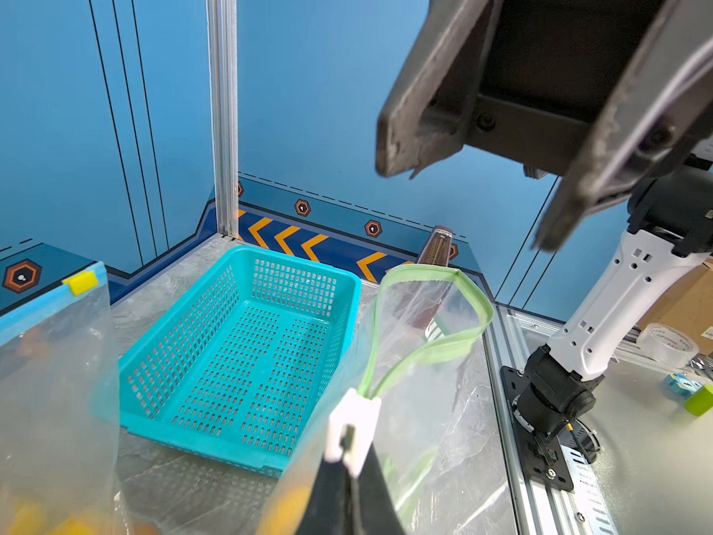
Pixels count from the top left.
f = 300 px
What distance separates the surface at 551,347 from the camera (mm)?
Around 445 mm.
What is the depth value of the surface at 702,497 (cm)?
Roughly 49.5 cm from the viewpoint.
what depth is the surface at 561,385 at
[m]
0.434 m.
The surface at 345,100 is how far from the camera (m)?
0.652 m from the camera.
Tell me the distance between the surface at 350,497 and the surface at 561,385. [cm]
My estimate is 48.3 cm.
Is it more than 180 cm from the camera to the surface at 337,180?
nope
